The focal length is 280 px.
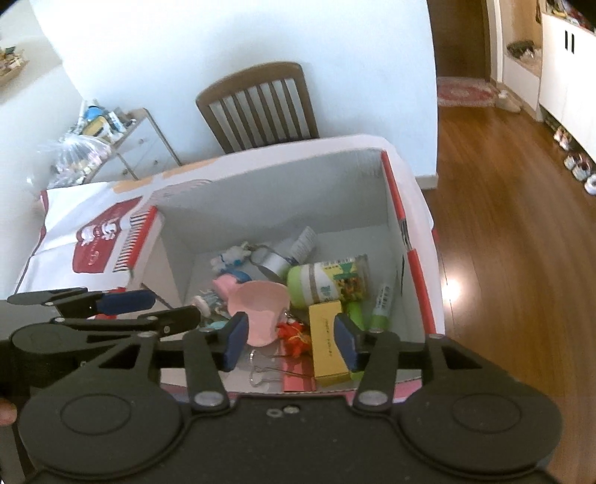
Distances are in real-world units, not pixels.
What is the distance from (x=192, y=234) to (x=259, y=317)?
6.09 inches

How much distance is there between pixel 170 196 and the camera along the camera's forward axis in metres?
0.309

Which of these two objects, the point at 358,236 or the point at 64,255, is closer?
the point at 358,236

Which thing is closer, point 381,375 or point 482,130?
point 381,375

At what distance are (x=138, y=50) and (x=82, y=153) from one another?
0.523m

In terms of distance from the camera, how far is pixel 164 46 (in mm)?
834

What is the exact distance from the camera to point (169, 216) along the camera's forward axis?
0.332m

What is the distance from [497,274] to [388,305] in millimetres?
1071

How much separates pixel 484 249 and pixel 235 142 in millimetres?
1245

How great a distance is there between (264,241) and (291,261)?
0.254 feet

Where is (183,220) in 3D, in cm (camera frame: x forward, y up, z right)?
(33.9, 4.5, -14.1)

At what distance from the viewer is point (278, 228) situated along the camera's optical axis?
0.347 metres

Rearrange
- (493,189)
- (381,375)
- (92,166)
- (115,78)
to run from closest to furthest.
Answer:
(381,375) < (92,166) < (115,78) < (493,189)

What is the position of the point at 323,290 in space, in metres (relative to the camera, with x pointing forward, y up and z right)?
(0.256, -0.033, 0.029)

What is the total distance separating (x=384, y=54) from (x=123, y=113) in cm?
124.3

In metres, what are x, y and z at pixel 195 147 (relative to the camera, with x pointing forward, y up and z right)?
(1.283, 0.546, -0.492)

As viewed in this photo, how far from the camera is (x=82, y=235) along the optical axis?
1.860ft

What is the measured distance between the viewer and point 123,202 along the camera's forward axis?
1.968 ft

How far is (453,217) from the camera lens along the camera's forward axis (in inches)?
46.89

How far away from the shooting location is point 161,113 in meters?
1.117

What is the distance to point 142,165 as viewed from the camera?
1.096m

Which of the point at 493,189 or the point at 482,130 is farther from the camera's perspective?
the point at 482,130

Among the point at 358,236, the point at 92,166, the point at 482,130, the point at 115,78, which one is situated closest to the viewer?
the point at 358,236
